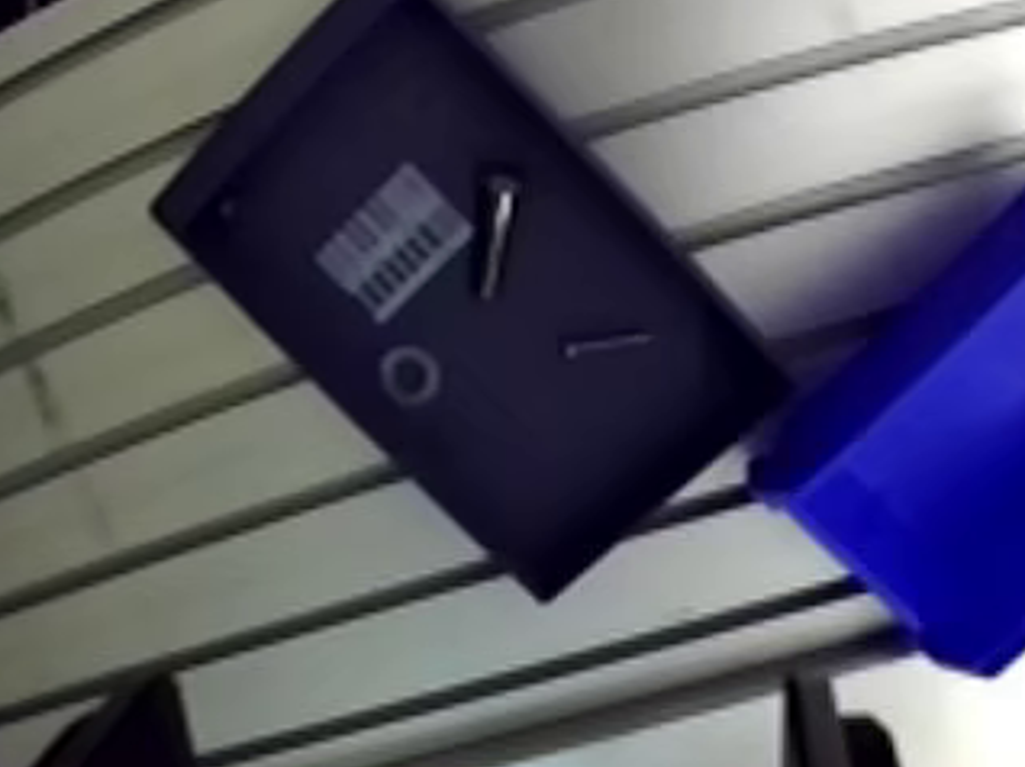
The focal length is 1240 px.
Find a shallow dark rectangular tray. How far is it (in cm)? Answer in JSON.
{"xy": [549, 446], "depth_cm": 45.9}
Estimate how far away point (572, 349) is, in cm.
44.0
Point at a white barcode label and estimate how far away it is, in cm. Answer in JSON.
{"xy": [401, 240], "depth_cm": 42.7}
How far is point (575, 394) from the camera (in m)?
0.452
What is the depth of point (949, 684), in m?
0.498
